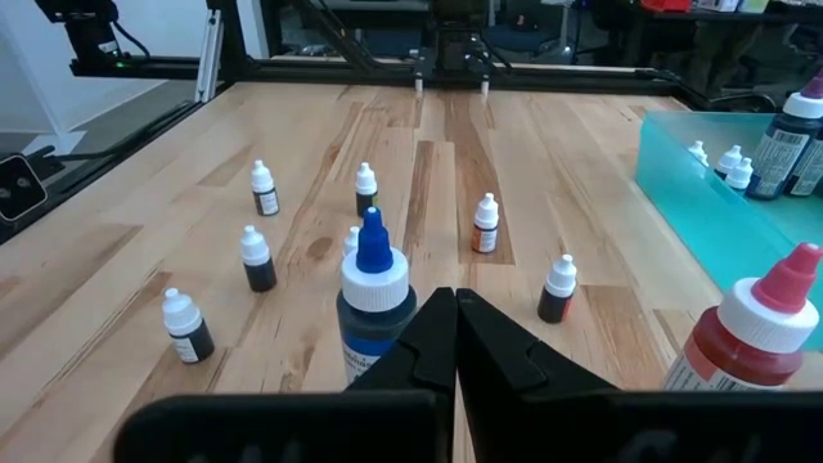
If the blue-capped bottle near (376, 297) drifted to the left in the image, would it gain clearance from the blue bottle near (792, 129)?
Yes
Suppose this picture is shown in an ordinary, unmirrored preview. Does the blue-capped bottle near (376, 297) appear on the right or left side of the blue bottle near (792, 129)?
Left
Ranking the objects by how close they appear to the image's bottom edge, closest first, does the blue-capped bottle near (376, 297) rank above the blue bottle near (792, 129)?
Yes
